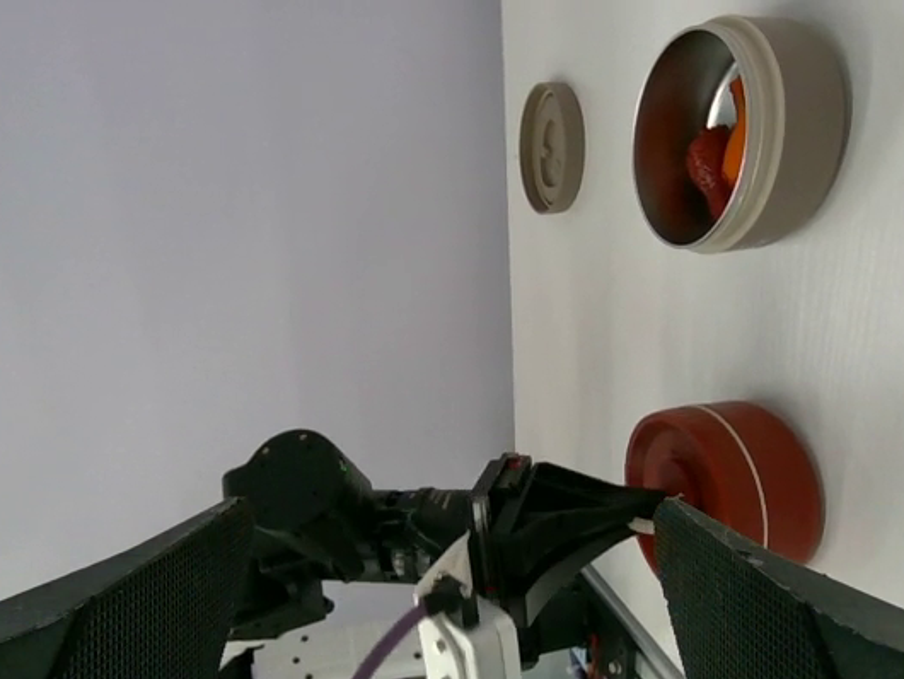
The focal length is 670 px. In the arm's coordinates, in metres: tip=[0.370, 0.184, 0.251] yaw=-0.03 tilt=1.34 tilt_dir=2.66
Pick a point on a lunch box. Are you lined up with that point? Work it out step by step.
Lunch box: pixel (747, 128)
Spot straight below the gripper: right of the image
Offset right in the image ≈ -0.160 m
Offset up in the image ≈ 0.074 m
Image right, in the arm's axes = (cos(yaw), sin(yaw)) = (cos(-0.03), sin(-0.03)) = (1.000, -0.030)
Image up, in the arm's axes = (-sin(yaw), cos(yaw)) = (0.030, 1.000)
Move = offset right * image right + offset up * image up = -0.160 * (1.000, -0.030) + 0.074 * (0.030, 1.000) = (-0.158, 0.079) m
New position = tip + move = (0.370, 0.184) + (-0.158, 0.079) = (0.212, 0.263) m
Distance to move = sqrt((-0.158)^2 + 0.079^2) = 0.177 m
Lined up (within 0.02 m)? 0.177 >= 0.02, so no
